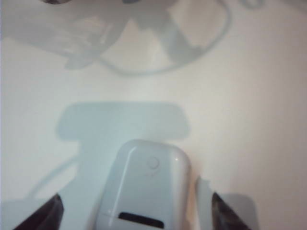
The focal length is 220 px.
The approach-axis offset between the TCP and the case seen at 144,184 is 1.4 cm.
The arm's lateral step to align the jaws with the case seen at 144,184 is 0.3 cm to the right.
